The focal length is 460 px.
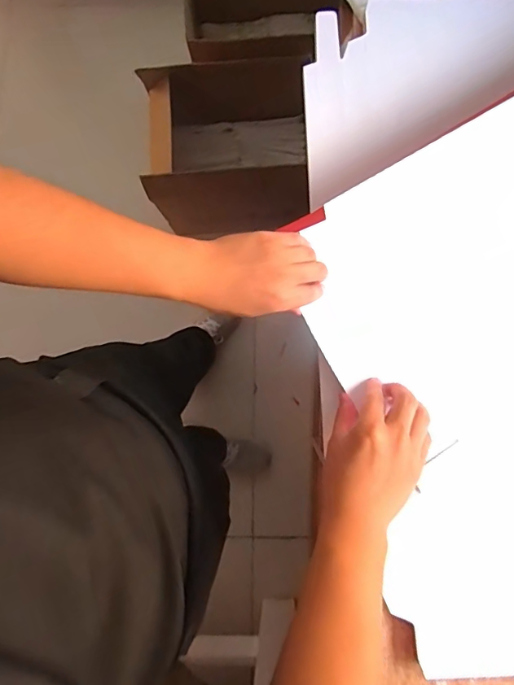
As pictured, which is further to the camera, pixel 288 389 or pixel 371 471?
pixel 288 389

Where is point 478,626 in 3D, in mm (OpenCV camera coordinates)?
(206, 261, 440)

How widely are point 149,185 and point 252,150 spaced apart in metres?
0.39

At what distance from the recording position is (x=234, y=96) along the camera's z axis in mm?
1113

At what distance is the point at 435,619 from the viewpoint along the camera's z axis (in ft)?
1.44

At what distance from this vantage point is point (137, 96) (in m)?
1.51

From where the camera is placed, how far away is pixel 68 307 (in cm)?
108.7

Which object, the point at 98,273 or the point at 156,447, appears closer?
the point at 98,273

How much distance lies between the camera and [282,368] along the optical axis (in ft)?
4.29

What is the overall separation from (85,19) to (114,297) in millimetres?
979

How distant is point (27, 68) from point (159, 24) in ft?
1.56

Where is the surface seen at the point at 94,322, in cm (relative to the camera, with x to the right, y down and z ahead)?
(-38.7, -5.2, 113.2)

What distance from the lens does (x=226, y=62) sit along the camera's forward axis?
1.00 metres

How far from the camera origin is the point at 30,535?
234 millimetres

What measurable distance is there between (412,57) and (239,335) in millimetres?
907

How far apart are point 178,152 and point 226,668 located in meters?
1.22

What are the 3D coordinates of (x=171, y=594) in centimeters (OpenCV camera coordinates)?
(-6.2, 18.3, 36.1)

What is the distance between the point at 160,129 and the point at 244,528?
3.436 ft

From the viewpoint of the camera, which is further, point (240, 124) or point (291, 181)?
point (240, 124)

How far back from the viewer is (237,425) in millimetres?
1290

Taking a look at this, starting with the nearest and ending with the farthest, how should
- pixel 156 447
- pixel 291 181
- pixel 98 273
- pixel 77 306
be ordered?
pixel 98 273 → pixel 156 447 → pixel 291 181 → pixel 77 306

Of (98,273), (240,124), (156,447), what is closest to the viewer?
(98,273)

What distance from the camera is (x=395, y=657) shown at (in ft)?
1.49
